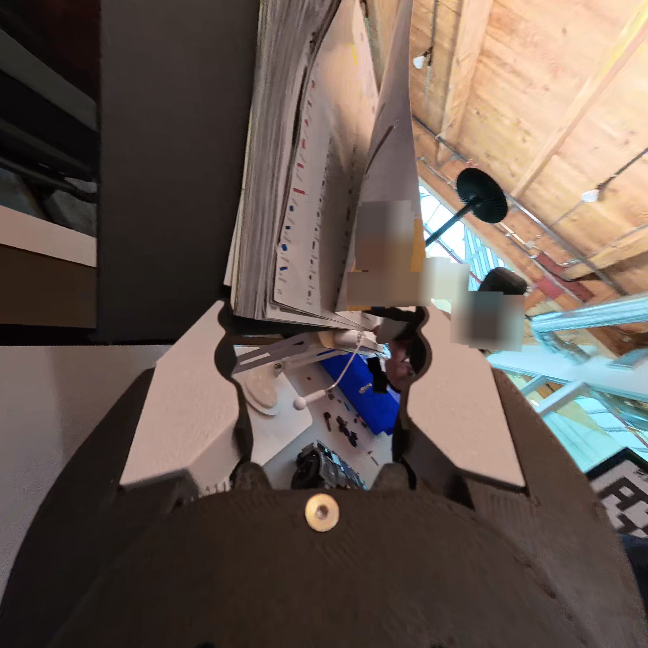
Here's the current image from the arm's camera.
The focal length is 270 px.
<question>What's the z-distance of the blue bin @ column 365, row 399 from the camera (centimetres)? A rough figure will do.</question>
<answer>Roughly 72 cm</answer>
<question>Calculate the distance from point column 566, row 203 to the blue bin @ column 365, row 399. (Unit: centimetres) A rough figure will do.</question>
<answer>Roughly 414 cm</answer>
<question>Distance of point column 566, row 203 from the lens (centimetres)? A rough figure will do.</question>
<answer>Roughly 327 cm</answer>
<question>Guess how far point column 308, row 140 is from the lens. (Unit: centimetres) A rough figure will do.</question>
<answer>Roughly 16 cm</answer>
<question>In this image, which is closer: point column 217, row 297 or point column 339, row 191?</question>
<answer>Point column 217, row 297</answer>
<question>Which of these two is further from the camera: point column 217, row 566, point column 83, row 389?</question>
<answer>Point column 83, row 389</answer>
<question>Tell me how far it is between point column 83, row 389 and point column 339, row 191. (Unit: centimetres) A rough figure will do.</question>
<answer>Roughly 24 cm</answer>
<question>Estimate the camera's range to point column 363, row 467. (Unit: centimetres) A rough figure will do.</question>
<answer>Roughly 52 cm</answer>
